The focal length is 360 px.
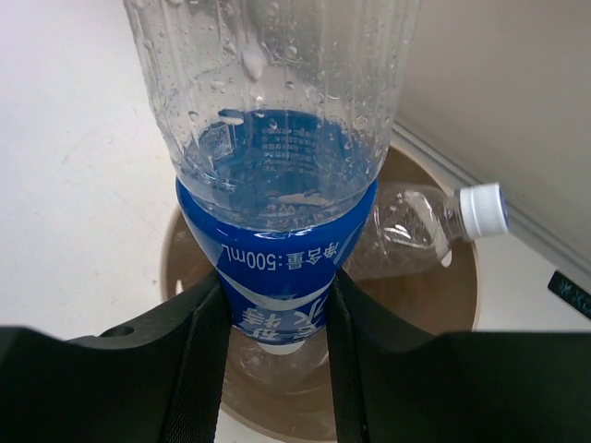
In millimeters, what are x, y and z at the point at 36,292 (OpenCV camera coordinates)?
(-306, 77, 422)

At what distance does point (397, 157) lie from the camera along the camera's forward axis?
0.769 feet

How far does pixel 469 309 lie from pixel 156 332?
0.21 metres

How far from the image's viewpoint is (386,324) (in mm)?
82

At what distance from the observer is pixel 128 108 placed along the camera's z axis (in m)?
0.51

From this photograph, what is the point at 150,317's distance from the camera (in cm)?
8.6

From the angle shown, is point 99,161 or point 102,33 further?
point 102,33

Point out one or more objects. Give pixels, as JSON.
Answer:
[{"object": "blue-label bottle", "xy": [277, 138]}, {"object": "capped bottle", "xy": [420, 221]}]

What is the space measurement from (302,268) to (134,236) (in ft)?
1.34

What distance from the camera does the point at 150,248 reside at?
44.9cm

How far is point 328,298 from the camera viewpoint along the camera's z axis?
0.12m

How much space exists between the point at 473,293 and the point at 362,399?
19.5 cm

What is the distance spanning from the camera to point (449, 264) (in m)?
0.25

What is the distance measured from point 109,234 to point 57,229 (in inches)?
2.52

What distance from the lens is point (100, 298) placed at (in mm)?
426

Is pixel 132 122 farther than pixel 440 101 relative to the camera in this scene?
Yes

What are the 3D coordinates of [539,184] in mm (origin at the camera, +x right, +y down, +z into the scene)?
(317, -56, 466)
